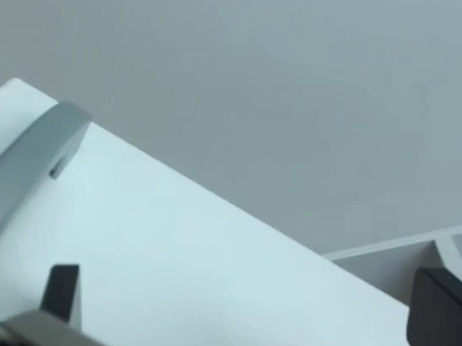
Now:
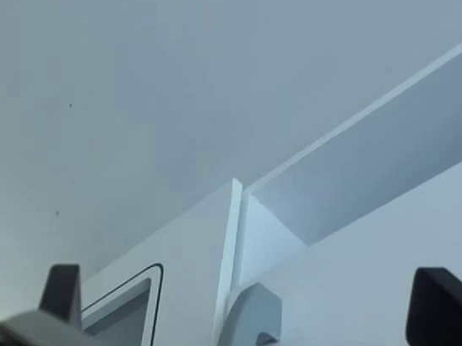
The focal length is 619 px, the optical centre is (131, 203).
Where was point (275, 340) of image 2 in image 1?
out of view
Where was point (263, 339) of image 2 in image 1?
out of view
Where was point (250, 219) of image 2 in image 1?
hidden
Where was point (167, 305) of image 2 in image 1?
out of view
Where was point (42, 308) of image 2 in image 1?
on the gripper
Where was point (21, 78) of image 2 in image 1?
out of view
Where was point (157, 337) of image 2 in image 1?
out of view
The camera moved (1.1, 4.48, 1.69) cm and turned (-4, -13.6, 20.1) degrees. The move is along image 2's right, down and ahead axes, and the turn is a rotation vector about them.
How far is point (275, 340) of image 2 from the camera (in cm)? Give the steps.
Same point in image 1: out of view, so can't triangulate
Estimated depth ≈ 32.0 cm
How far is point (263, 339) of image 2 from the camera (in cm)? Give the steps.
Same point in image 1: out of view, so can't triangulate
Estimated depth ≈ 32.1 cm
